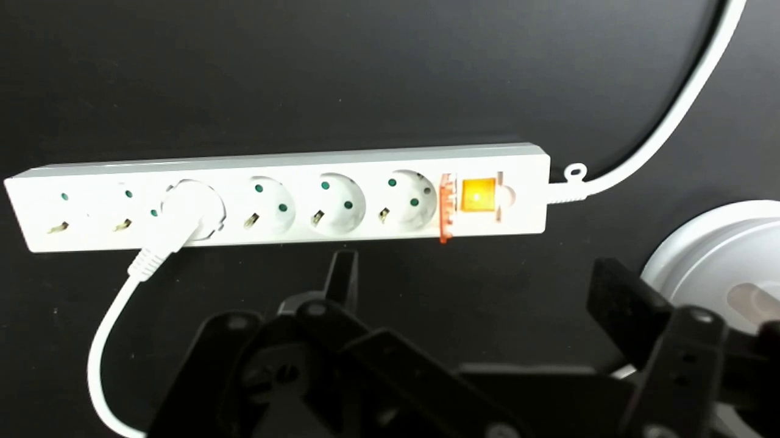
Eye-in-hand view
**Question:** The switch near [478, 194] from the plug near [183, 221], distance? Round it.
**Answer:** About 7 inches

